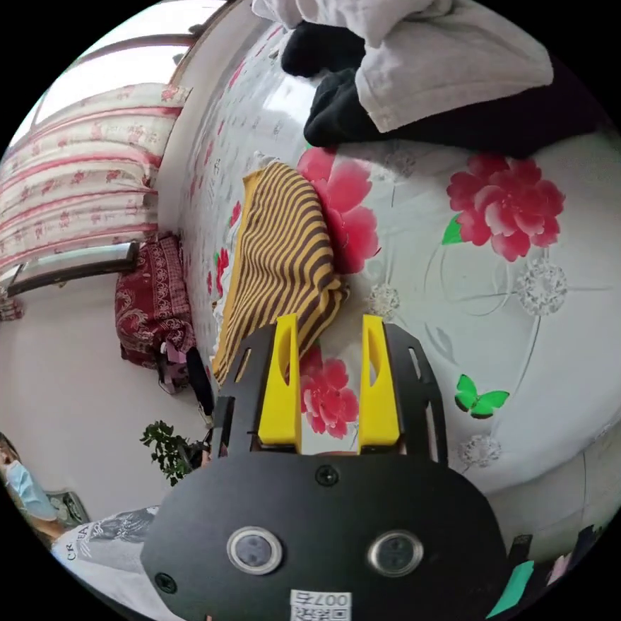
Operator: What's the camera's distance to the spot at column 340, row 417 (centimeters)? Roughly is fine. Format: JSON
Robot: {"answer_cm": 19}
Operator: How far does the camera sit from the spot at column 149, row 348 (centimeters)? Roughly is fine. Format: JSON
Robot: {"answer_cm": 105}
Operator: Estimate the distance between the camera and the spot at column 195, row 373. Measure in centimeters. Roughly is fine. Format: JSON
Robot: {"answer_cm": 87}
